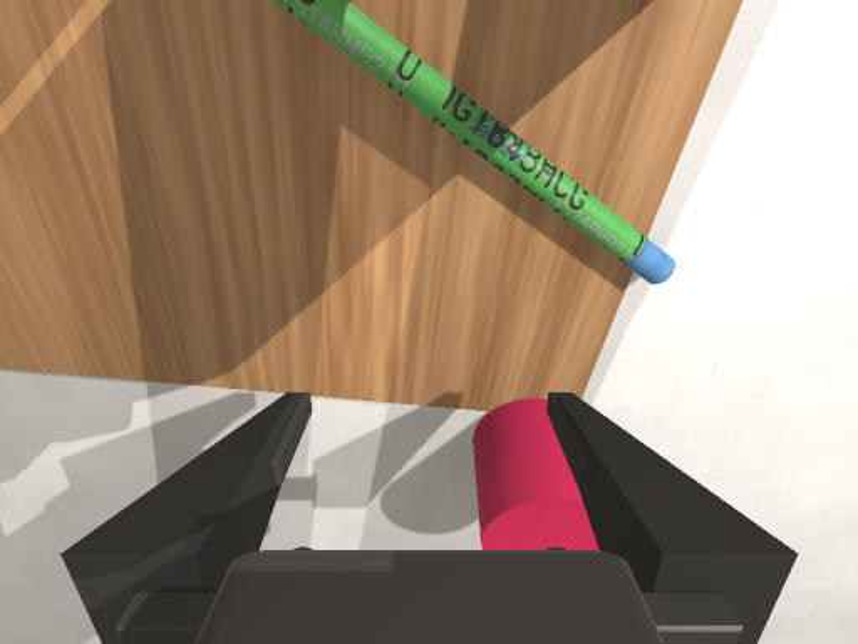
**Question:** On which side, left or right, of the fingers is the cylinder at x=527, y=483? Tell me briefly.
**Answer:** The cylinder at x=527, y=483 is positioned to the gripper's right.

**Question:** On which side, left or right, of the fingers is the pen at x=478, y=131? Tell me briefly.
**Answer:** The pen at x=478, y=131 is positioned to the gripper's right.

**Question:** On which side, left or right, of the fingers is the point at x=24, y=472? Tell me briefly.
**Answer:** The point at x=24, y=472 is positioned to the gripper's left.

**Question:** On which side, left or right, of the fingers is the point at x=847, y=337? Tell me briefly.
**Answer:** The point at x=847, y=337 is positioned to the gripper's right.

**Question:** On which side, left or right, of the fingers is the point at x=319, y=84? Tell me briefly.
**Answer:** The point at x=319, y=84 is positioned to the gripper's left.

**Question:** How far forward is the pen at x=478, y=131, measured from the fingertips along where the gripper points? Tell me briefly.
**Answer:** The approach depth from the fingertips to the pen at x=478, y=131 is about 0.4 inches.

